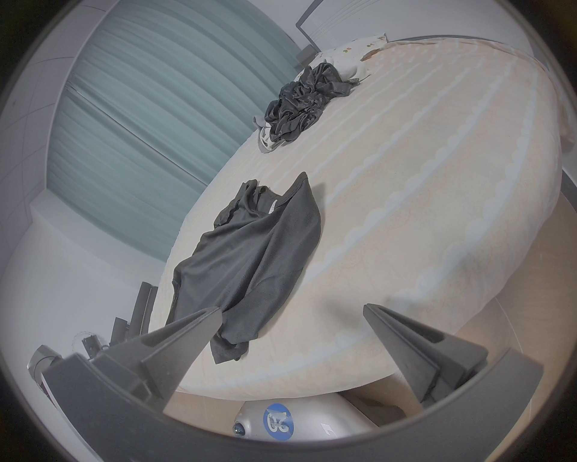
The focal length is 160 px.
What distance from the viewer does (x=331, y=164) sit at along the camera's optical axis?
0.24m

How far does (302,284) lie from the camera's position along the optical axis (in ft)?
0.57

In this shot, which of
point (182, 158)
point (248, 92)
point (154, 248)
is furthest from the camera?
point (154, 248)

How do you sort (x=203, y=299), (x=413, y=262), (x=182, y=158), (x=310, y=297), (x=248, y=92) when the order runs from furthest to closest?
(x=182, y=158), (x=248, y=92), (x=203, y=299), (x=310, y=297), (x=413, y=262)

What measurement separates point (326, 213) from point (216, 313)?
6.59 inches

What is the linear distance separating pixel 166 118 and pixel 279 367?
1942 mm

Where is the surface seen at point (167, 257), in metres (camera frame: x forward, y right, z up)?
(2.179, -2.011, -0.435)

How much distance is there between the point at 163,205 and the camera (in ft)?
5.32

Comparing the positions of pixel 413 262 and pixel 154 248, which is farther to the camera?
pixel 154 248

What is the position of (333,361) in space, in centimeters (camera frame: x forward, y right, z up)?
(11.3, 4.1, -11.7)

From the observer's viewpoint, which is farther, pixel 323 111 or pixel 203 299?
pixel 323 111

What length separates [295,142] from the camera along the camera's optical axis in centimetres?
39.6

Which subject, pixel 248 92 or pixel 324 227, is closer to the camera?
pixel 324 227

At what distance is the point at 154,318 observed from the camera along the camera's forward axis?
2.072 feet

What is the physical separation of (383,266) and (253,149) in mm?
778

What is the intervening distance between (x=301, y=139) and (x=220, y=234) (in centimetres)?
33.5

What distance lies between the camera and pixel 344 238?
0.17 meters

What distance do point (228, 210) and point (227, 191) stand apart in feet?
0.85

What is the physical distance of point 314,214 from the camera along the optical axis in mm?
198

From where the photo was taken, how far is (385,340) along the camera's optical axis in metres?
0.06

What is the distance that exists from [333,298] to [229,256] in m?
0.24

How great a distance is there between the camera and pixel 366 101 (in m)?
0.27

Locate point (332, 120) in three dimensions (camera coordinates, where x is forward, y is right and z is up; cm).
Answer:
(32.5, 10.9, 27.4)
